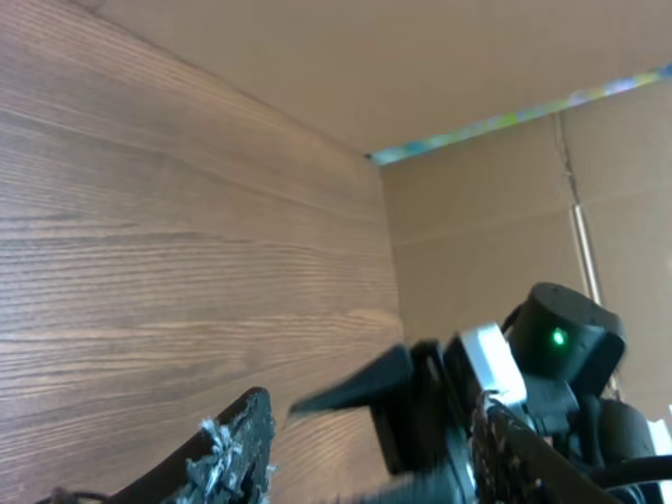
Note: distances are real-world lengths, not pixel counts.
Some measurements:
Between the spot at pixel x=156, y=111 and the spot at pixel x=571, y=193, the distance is eighty centimetres.
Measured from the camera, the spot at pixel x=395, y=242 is one hundred fourteen centimetres away.
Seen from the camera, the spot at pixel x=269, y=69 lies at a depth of seventy-two centimetres.
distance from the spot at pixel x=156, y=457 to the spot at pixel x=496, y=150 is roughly eighty-nine centimetres
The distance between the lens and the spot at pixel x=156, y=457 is fifty-two centimetres.
